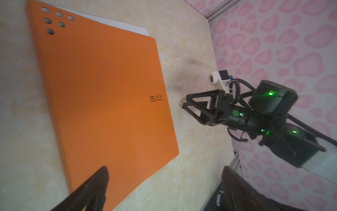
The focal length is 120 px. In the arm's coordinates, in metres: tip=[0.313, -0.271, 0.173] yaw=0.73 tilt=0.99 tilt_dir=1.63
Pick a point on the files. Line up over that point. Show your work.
Files: pixel (127, 25)
Spot straight below the gripper: (100, 155)
Error right in the image ≈ 0.026 m
Error up in the image ≈ 0.267 m
Image right, in the arm's axes = (cos(yaw), sin(yaw)) = (cos(0.73), sin(0.73)) = (0.745, 0.667)
Image up, in the arm's axes = (-sin(yaw), cos(yaw)) = (-0.667, 0.745)
Move = error right × image right + error up × image up = 0.026 × (0.745, 0.667) + 0.267 × (-0.667, 0.745) = (-0.159, 0.216) m
Target = tip + move = (0.313, -0.271) + (-0.159, 0.216) = (0.154, -0.055) m
Distance to move = √((-0.159)² + 0.216²) = 0.268 m
Lined up already (within 0.02 m)? 0.268 ≥ 0.02, so no
